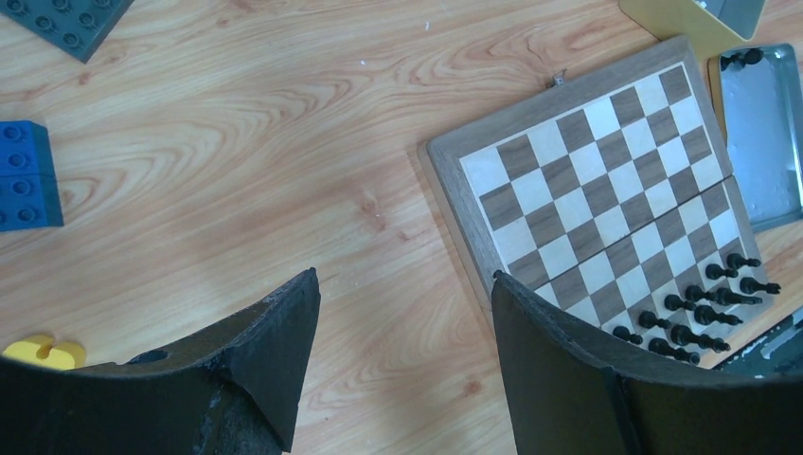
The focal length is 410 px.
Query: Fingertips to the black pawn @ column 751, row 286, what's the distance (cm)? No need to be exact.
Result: About 42 cm.
